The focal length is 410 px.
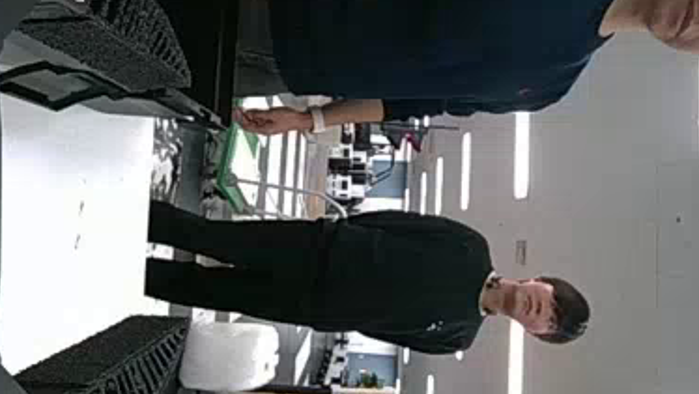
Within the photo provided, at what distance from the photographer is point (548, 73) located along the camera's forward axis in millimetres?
682

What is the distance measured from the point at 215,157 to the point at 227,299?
1.55 metres

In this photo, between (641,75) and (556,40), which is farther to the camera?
(641,75)

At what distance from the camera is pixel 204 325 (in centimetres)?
248.6

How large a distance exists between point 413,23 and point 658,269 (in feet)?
7.97

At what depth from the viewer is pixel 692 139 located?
214.3 cm

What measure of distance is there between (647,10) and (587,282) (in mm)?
2862

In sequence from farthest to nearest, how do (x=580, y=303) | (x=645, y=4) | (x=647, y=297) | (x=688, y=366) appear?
(x=647, y=297), (x=688, y=366), (x=580, y=303), (x=645, y=4)

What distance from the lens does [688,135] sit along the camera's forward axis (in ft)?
7.10

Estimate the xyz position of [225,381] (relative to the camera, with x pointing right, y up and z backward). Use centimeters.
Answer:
(-71.7, -106.8, -229.6)

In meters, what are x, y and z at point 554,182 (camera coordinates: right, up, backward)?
(1.831, 0.134, -3.661)

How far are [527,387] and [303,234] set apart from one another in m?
3.49

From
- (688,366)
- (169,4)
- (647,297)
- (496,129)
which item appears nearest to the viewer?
(169,4)

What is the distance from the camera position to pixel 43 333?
0.38 metres

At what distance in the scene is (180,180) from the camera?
228.4cm

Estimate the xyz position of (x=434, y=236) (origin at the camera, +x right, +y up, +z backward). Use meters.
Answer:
(0.283, -0.131, -1.361)

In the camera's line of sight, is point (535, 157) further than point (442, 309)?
Yes

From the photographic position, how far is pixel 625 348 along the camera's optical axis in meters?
2.51

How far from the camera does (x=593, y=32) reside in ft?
2.08

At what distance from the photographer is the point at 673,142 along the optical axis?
2268 mm

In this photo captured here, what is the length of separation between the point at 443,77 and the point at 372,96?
0.13 meters

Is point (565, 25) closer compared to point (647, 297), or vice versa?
point (565, 25)

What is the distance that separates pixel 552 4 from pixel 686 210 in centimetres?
214.6
